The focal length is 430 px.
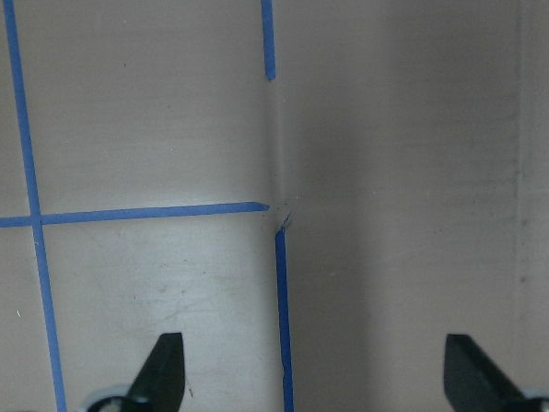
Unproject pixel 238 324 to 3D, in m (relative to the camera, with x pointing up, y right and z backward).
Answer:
(-0.120, -0.037, -0.435)

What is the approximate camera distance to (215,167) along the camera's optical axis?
41.0cm

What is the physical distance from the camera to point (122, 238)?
1.375 ft

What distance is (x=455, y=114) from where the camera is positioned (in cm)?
40.8

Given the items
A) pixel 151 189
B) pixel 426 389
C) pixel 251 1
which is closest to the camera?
pixel 251 1

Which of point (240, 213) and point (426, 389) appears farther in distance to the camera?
point (426, 389)

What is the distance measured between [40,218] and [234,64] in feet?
0.777

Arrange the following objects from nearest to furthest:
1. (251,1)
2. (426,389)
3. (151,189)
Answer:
1. (251,1)
2. (151,189)
3. (426,389)

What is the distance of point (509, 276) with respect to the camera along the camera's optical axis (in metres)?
0.439

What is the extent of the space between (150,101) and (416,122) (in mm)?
250

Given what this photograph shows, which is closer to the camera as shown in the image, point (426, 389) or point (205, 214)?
point (205, 214)

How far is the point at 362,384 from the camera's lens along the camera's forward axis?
451mm

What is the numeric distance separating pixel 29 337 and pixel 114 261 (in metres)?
0.120

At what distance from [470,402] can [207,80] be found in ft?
1.138

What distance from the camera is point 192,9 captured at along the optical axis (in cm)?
38.5

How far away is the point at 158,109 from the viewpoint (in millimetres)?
400

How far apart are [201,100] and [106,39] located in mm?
100

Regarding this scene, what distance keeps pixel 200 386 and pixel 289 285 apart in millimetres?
141

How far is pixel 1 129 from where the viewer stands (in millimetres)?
399

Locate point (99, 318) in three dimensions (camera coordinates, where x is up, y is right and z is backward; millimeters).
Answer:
(-113, -176, -431)

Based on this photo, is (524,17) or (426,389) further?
(426,389)

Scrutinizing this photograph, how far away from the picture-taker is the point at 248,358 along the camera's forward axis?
0.441 metres

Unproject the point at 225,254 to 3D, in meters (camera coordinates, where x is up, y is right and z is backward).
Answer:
(-0.048, -0.048, -0.424)
